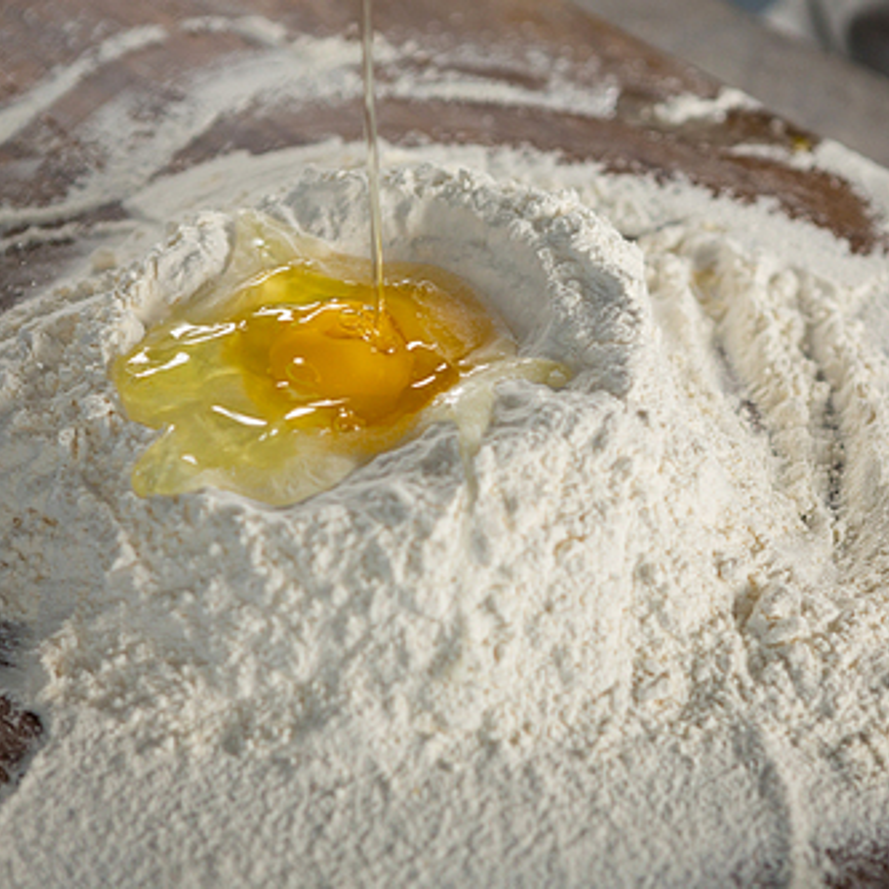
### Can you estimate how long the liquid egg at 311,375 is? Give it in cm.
10.2cm

